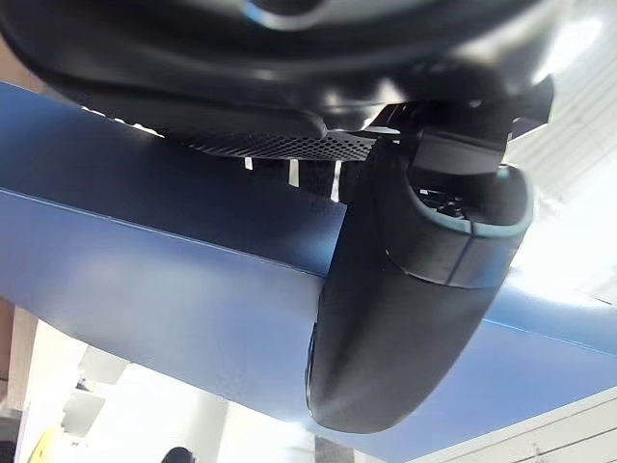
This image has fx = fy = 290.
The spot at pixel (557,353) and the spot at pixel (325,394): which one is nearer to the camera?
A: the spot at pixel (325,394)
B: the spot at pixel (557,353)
A
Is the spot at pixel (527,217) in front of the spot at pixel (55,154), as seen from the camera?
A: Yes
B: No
A
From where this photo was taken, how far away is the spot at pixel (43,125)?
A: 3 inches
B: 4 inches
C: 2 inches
B
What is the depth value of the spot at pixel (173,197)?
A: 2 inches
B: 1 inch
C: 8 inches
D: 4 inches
D
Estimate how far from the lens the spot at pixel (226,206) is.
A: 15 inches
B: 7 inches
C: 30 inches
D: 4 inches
D
